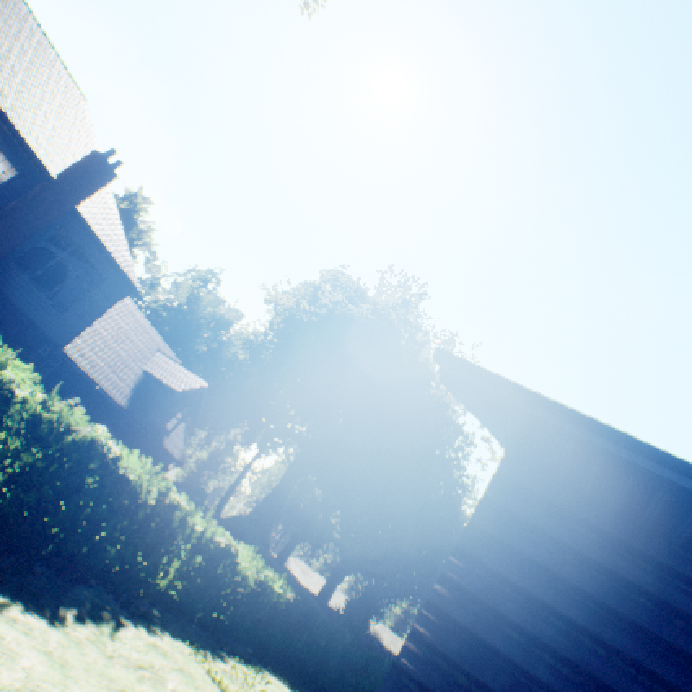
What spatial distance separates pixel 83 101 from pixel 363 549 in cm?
6201

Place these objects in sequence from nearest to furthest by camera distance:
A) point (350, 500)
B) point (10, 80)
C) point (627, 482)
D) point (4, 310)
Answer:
point (627, 482) < point (10, 80) < point (4, 310) < point (350, 500)

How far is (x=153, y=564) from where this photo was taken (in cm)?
1469

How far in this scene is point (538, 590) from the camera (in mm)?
4196

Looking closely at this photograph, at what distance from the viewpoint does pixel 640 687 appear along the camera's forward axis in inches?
147

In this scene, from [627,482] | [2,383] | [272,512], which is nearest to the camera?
[627,482]

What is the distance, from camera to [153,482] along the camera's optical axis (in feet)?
45.6

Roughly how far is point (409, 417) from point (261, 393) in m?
18.5

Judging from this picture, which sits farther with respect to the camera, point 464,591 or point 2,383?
point 2,383

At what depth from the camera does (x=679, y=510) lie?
371 centimetres

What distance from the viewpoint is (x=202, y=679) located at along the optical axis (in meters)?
12.2

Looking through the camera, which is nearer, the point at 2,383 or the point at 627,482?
the point at 627,482

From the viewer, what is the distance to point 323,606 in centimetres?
6582

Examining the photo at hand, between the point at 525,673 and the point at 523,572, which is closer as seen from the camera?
the point at 525,673

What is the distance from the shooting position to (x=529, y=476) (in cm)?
468

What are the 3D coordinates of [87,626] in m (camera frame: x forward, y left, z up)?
(10.57, 4.56, -4.92)

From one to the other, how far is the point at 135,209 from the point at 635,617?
6290 cm

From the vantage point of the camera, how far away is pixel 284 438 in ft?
207

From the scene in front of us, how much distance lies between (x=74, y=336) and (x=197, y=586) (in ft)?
34.9

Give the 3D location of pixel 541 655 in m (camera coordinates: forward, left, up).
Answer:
(3.97, -1.45, -2.22)

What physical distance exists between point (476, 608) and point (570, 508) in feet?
3.66

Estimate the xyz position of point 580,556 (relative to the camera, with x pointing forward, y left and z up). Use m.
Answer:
(4.25, -1.90, -1.66)

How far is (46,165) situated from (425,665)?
61.3ft
